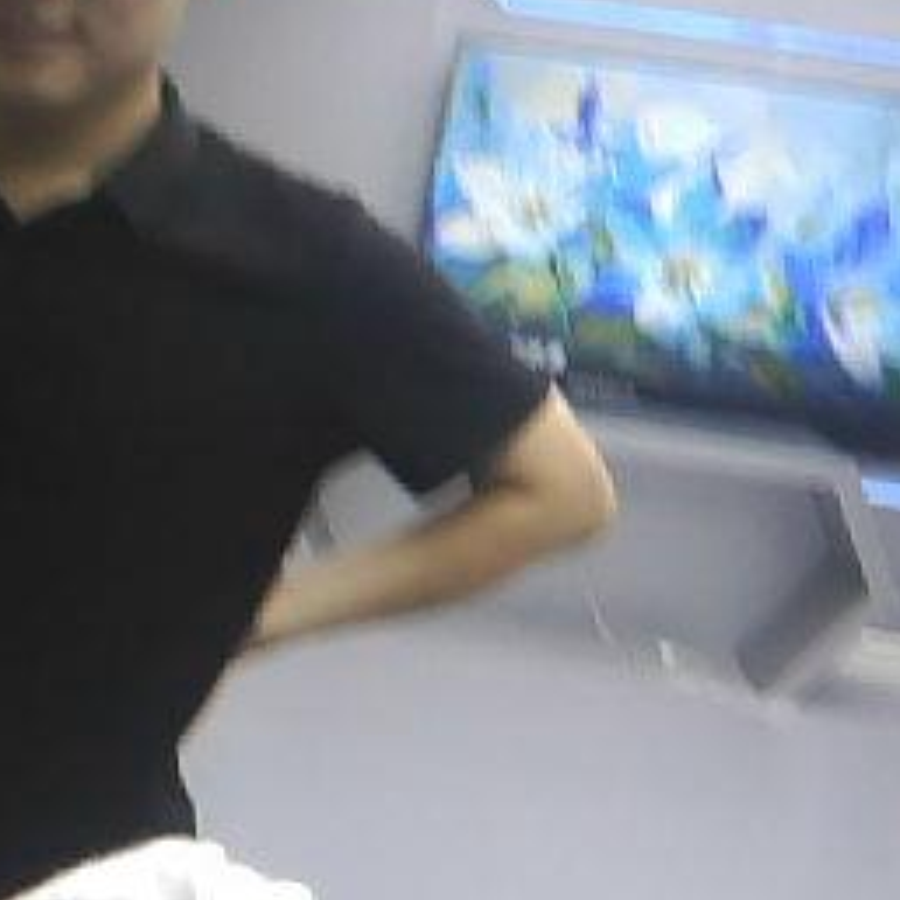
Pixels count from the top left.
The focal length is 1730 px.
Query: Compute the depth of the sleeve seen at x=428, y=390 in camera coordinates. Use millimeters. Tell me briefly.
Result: The estimated depth of the sleeve seen at x=428, y=390 from the camera is 955 millimeters.
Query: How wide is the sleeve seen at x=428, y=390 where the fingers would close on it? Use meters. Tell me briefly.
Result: Width-wise, the sleeve seen at x=428, y=390 comes in at 0.091 meters.
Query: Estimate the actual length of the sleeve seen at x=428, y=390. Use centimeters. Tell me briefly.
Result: The estimate for the length of the sleeve seen at x=428, y=390 is 12.8 centimeters.
